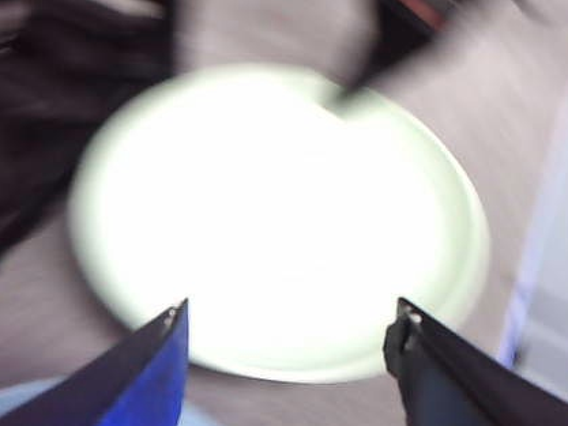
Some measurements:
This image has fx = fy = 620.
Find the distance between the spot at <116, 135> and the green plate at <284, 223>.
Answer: about 11.7 centimeters
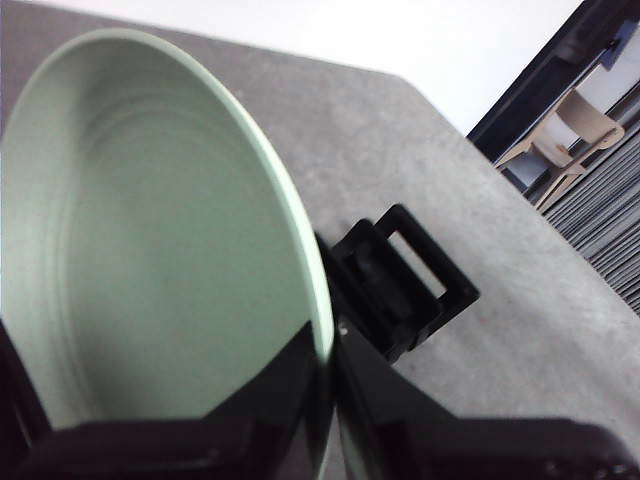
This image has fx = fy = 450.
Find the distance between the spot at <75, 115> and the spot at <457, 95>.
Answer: about 125.9 centimeters
